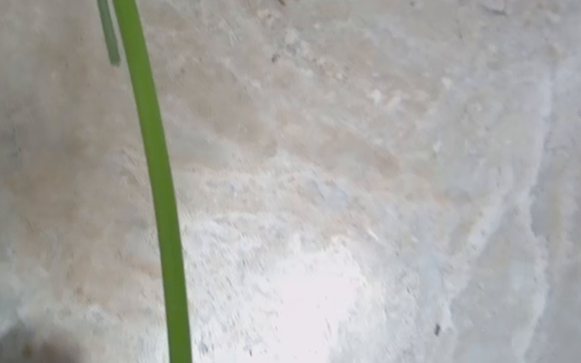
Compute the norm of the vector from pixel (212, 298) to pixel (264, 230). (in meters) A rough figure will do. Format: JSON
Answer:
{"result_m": 0.03}
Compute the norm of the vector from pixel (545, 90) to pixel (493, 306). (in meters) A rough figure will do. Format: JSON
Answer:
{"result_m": 0.07}
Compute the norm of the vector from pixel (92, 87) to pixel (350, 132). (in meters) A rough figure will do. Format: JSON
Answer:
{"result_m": 0.09}
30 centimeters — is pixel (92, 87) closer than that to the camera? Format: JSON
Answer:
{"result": true}
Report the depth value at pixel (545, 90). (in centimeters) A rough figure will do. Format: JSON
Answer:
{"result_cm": 18}
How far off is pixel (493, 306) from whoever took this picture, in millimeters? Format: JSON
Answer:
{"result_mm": 186}
